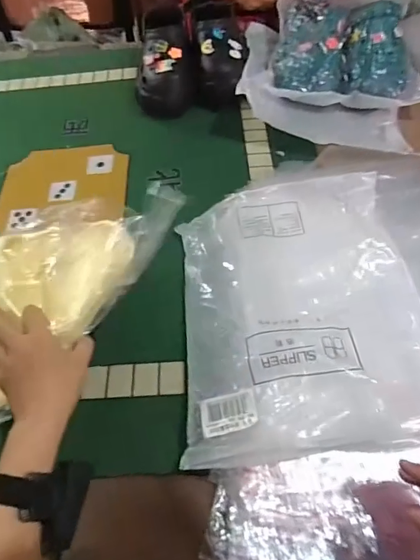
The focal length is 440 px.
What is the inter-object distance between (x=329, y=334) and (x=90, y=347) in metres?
0.256

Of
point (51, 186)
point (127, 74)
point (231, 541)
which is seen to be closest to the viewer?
point (231, 541)

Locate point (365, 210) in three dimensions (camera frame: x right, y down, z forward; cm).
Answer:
(19.1, -8.7, 54.5)

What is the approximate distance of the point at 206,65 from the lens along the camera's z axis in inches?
29.21

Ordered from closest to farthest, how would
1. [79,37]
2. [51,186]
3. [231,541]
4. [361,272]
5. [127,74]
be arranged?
[231,541]
[361,272]
[51,186]
[127,74]
[79,37]

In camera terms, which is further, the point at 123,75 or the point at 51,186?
the point at 123,75

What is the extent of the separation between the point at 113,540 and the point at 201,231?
1.178 feet

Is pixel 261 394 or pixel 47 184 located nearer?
pixel 261 394

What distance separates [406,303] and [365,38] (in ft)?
1.578

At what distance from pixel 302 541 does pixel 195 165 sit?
52.7 centimetres

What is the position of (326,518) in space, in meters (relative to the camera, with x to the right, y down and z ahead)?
(0.102, 0.209, 0.405)

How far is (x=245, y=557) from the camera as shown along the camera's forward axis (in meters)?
0.424

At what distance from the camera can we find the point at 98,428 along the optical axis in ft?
1.616

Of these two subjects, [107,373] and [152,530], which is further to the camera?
[107,373]

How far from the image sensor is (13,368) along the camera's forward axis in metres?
0.427

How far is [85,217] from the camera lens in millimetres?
570

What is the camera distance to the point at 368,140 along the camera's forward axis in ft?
2.329

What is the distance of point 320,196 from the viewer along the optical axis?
1.842 feet

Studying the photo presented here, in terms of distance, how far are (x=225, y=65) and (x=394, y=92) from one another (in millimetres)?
280

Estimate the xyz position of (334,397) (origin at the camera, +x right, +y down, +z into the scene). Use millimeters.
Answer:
(121, 115, 443)

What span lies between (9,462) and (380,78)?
73.4 centimetres

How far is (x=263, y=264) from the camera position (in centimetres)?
52.9

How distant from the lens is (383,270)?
50.6cm
